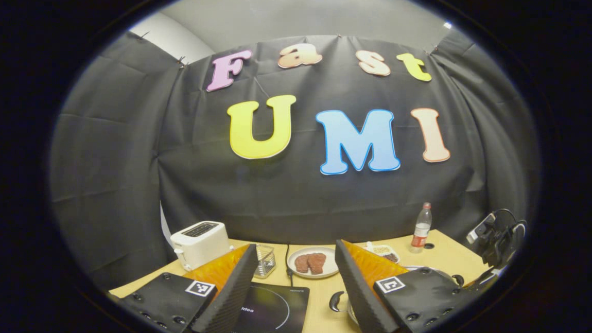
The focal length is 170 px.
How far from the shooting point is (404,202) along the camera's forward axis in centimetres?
63.4

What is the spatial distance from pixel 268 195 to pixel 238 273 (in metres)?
0.649

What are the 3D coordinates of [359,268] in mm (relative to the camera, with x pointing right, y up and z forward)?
(45, -79, 87)

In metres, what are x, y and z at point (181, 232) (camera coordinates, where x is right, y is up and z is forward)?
(-0.414, -0.268, 0.443)

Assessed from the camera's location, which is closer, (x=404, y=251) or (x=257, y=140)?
(x=404, y=251)

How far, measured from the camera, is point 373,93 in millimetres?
696

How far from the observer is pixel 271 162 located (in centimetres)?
72.2

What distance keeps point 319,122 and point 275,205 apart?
46.8 cm

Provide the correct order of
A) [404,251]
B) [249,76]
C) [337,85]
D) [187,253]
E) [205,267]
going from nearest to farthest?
[205,267] < [187,253] < [404,251] < [337,85] < [249,76]

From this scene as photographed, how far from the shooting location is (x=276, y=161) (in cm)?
72.1

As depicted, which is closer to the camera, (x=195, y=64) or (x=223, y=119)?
(x=223, y=119)

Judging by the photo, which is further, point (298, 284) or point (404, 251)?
point (404, 251)

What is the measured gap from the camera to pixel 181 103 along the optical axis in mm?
820

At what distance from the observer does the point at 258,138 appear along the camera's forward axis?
750 mm

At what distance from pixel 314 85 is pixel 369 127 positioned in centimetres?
36.5

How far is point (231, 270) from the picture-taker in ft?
0.285

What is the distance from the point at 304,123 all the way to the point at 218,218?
688 mm

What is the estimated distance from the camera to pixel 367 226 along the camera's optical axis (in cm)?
66.0

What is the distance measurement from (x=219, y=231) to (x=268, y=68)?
0.989 m

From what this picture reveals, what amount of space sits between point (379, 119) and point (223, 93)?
851mm

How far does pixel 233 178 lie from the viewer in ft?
2.420

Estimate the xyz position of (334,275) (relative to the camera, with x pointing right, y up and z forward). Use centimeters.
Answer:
(13.5, -41.3, 42.5)

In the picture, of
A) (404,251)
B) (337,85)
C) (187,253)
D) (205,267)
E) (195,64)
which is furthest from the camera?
(195,64)
